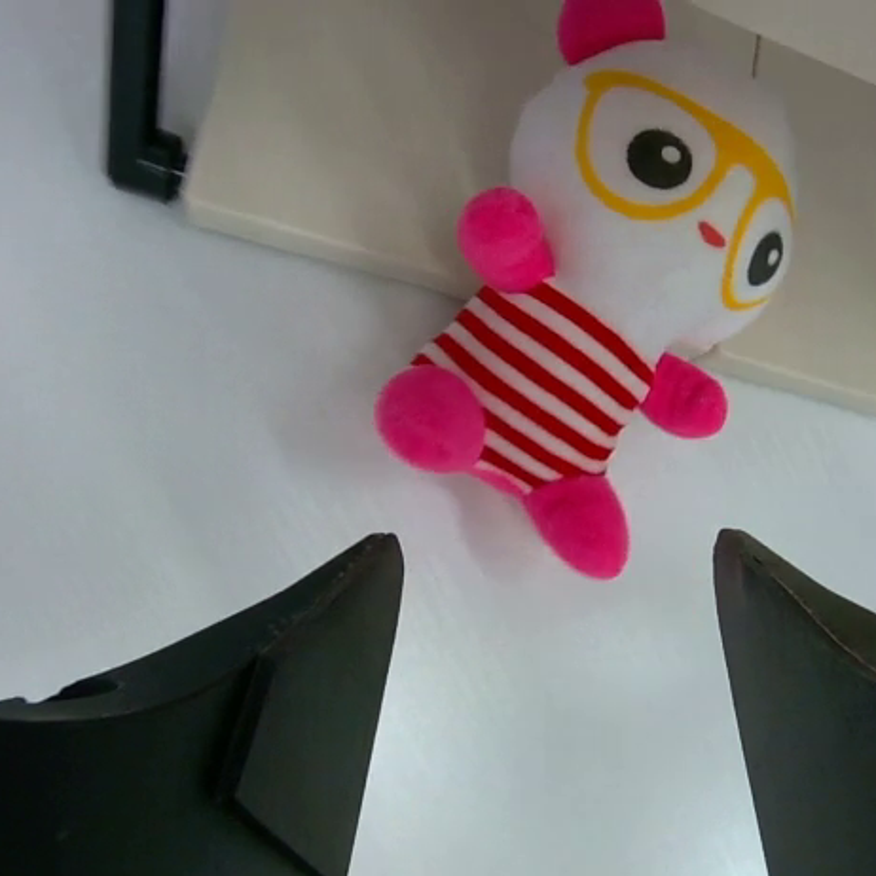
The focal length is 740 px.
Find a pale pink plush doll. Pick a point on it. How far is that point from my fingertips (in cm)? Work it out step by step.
Where the fingertips would meet: pixel (554, 552), depth ≈ 14.9 cm
Pale pink plush doll: pixel (636, 237), depth ≈ 24.8 cm
Ahead = object depth − fingertip depth = 24.8 − 14.9 = 9.9 cm
Right of the fingertips ≈ 2.8 cm
Down from the fingertips ≈ -9.2 cm
Total distance = √(ahead² + right² + down²) = √(9.9² + 2.8² + (-9.2)²) = 13.8 cm
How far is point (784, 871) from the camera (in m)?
0.103
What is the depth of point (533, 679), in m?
0.332
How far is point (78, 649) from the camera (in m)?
0.273
